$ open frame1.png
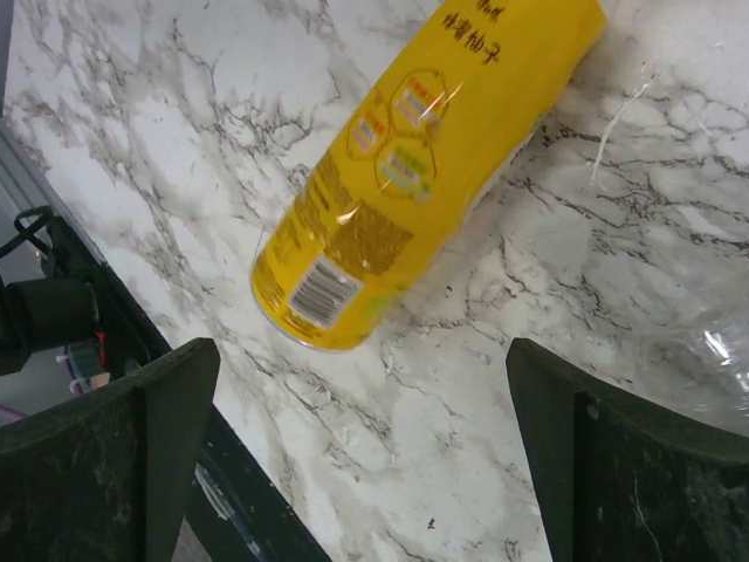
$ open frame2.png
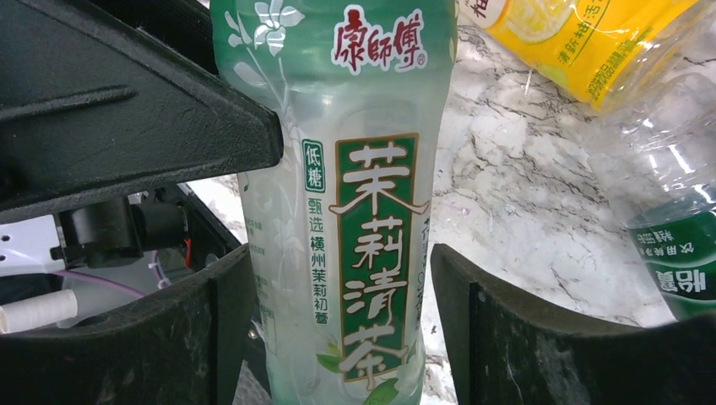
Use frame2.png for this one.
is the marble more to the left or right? right
